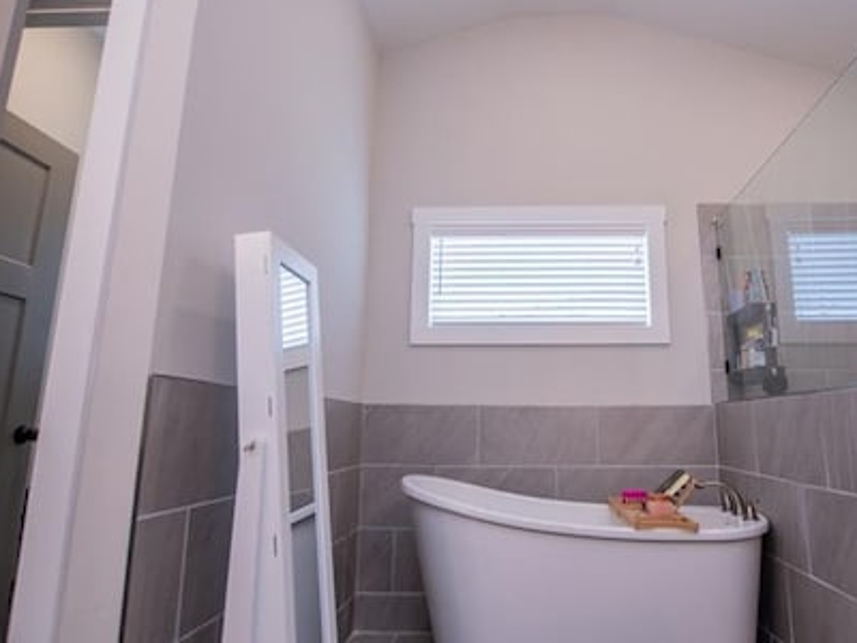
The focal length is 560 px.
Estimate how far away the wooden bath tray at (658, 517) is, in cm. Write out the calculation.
Endpoints: (613, 515), (695, 521)
Actual size ~ 27.6 cm
Apparent size = sqrt((695 - 613)**2 + (521 - 515)**2) = 82 px
Depth = focal length * actual size / apparent size = 560 * 27.6 / 82 = 188.5 cm
